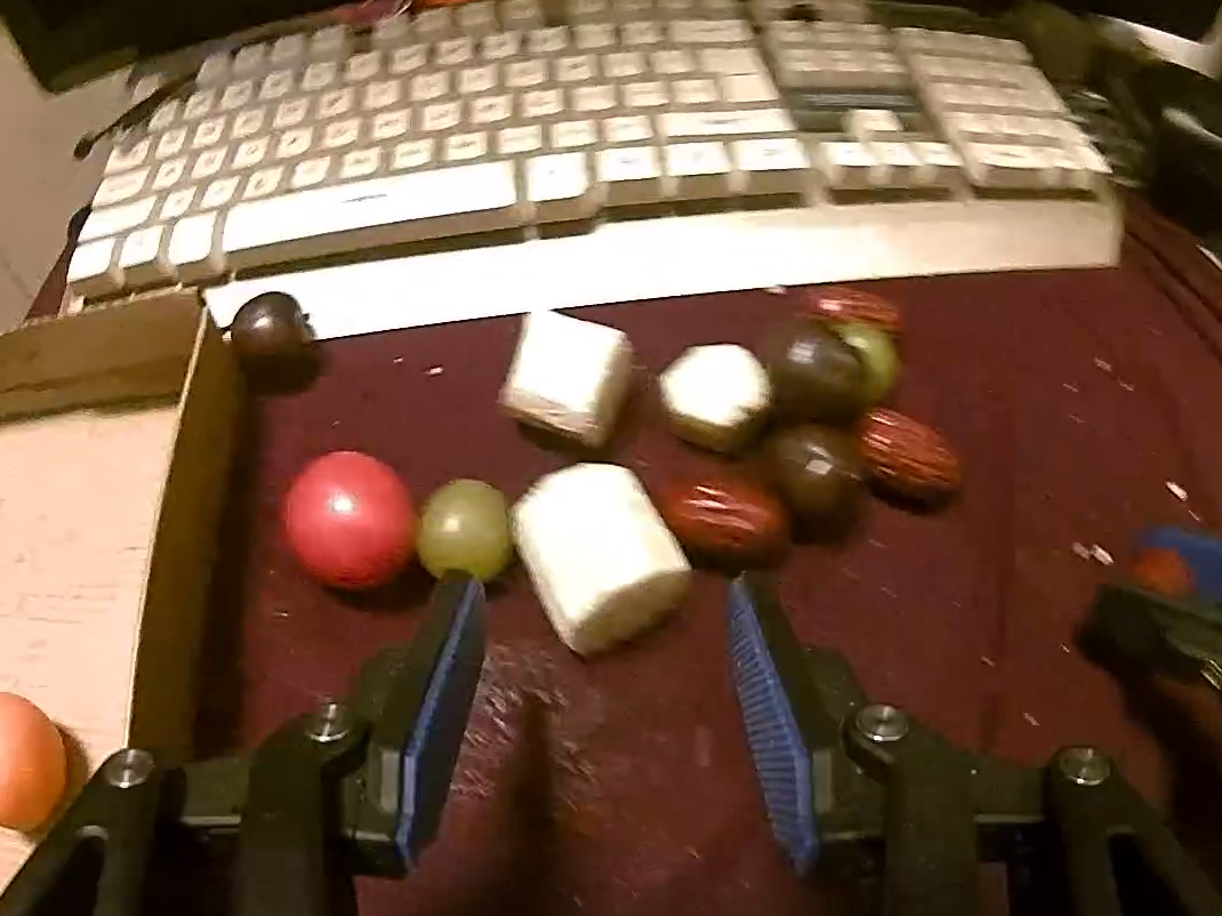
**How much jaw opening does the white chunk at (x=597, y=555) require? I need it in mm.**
30 mm

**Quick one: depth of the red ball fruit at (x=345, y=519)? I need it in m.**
Estimated at 0.145 m.

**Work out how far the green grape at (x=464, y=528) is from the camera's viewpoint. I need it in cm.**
It's 15.2 cm away.

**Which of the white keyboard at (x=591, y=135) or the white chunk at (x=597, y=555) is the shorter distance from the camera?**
Closer: the white chunk

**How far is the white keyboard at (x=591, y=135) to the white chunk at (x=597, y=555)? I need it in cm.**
Somewhere around 15.0 cm.

